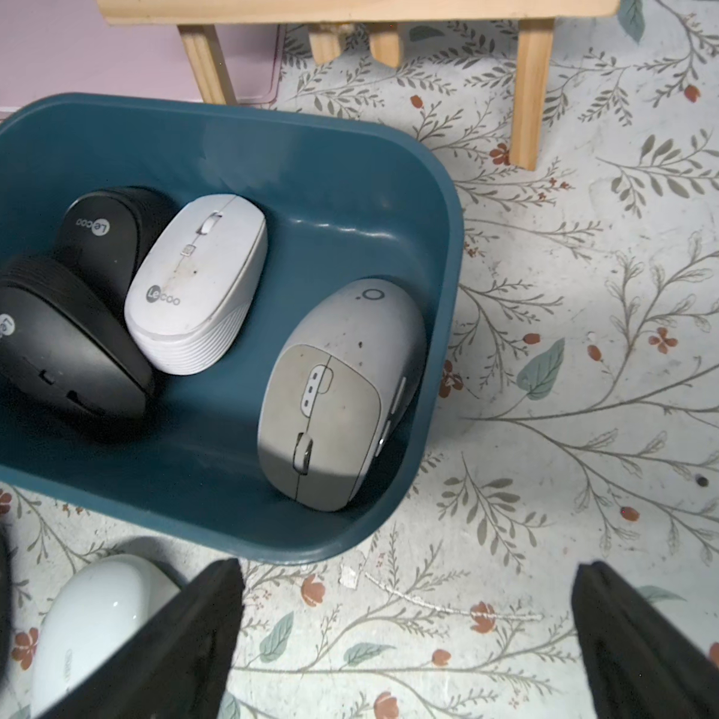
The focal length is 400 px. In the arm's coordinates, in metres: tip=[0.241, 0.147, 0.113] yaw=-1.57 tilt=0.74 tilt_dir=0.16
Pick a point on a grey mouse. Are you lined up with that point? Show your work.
Grey mouse: pixel (334, 399)
Where the gripper would land if lowered vertically: (443, 524)
Offset right in the picture ≈ -0.043 m
Offset up in the picture ≈ 0.050 m
Picture right, in the arm's axes = (cos(yaw), sin(yaw)) = (cos(-1.57), sin(-1.57)) = (0.001, -1.000)
Picture up, in the arm's axes = (-sin(yaw), cos(yaw)) = (1.000, 0.001)
Move = offset right × picture right + offset up × picture up = -0.043 × (0.001, -1.000) + 0.050 × (1.000, 0.001) = (0.050, 0.043) m
Target = tip + move = (0.241, 0.147) + (0.050, 0.043) = (0.291, 0.190) m
Length of the move = √(0.050² + 0.043²) = 0.066 m
Lined up (within 0.02 m)? 0.066 ≥ 0.02, so no
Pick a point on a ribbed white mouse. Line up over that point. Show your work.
Ribbed white mouse: pixel (196, 280)
Where the gripper would land if lowered vertically: (443, 524)
Offset right in the picture ≈ -0.122 m
Offset up in the picture ≈ 0.109 m
Picture right, in the arm's axes = (cos(yaw), sin(yaw)) = (cos(-1.57), sin(-1.57)) = (0.001, -1.000)
Picture up, in the arm's axes = (-sin(yaw), cos(yaw)) = (1.000, 0.001)
Move = offset right × picture right + offset up × picture up = -0.122 × (0.001, -1.000) + 0.109 × (1.000, 0.001) = (0.109, 0.122) m
Target = tip + move = (0.241, 0.147) + (0.109, 0.122) = (0.350, 0.269) m
Length of the move = √(0.109² + 0.122²) = 0.164 m
Lined up before moving (within 0.02 m)? 0.164 ≥ 0.02, so no
